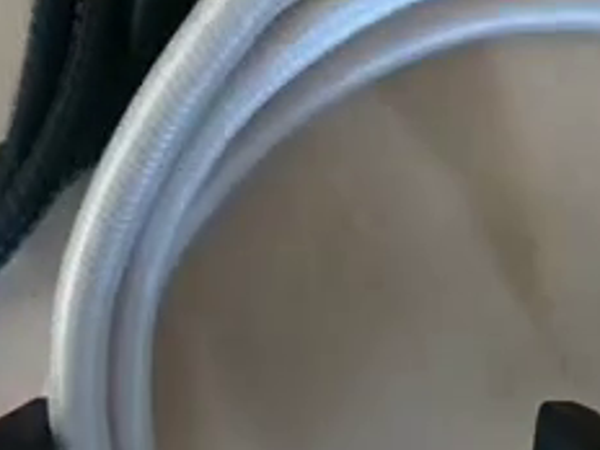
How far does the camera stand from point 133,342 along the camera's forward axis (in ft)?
0.331

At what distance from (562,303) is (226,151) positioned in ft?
0.171

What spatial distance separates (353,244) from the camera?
116 millimetres

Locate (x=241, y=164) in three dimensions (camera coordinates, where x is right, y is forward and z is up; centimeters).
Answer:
(-0.7, 10.4, 0.7)

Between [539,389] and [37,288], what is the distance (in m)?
0.072

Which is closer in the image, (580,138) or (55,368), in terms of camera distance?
(55,368)

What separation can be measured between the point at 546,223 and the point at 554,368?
0.068 ft

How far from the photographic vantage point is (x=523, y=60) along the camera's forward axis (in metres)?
0.116

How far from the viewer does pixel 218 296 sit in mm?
116

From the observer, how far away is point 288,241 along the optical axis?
0.116m

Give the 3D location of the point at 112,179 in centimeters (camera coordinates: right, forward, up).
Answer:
(-2.1, 9.4, 0.5)

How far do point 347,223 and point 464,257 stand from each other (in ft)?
0.055

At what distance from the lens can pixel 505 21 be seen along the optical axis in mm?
106

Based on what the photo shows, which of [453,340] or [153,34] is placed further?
[453,340]

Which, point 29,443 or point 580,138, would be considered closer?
point 29,443

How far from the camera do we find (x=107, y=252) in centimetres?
9.6

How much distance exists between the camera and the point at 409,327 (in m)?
0.118
